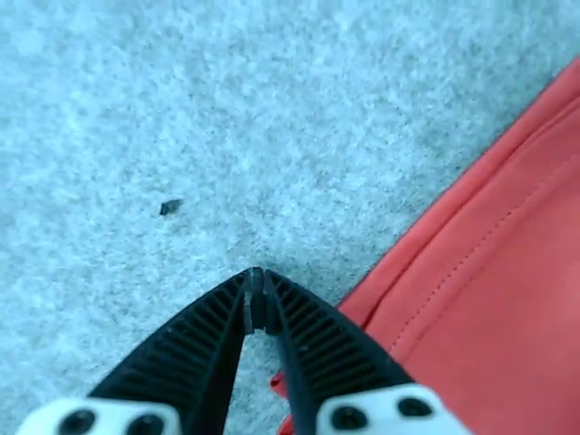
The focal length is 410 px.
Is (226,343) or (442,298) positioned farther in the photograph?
(442,298)

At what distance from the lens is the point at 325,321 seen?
0.100 meters

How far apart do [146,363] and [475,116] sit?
0.105 meters

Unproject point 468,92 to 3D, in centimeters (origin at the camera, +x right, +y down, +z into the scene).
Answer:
(5.2, -3.3, 11.4)

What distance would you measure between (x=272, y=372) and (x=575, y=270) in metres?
0.097

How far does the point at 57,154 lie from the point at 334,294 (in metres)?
0.091

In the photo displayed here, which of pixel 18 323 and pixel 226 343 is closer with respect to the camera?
pixel 226 343

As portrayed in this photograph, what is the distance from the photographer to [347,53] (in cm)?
11.1

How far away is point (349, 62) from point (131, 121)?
62mm

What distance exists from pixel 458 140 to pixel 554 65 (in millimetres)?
32

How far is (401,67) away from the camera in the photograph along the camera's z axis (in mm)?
112

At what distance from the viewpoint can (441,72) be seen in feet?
0.370

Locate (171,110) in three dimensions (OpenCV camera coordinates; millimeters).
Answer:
(-30, -29, 115)

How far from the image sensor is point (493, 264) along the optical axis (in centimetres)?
12.1

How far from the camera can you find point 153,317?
0.425 feet

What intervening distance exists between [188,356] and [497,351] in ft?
0.315

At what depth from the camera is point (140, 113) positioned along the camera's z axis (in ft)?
0.380

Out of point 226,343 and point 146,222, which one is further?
point 146,222

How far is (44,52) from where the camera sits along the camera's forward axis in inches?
4.40

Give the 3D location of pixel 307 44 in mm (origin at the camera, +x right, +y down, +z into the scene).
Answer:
(8, -45, 111)

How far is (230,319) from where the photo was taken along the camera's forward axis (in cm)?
10.2
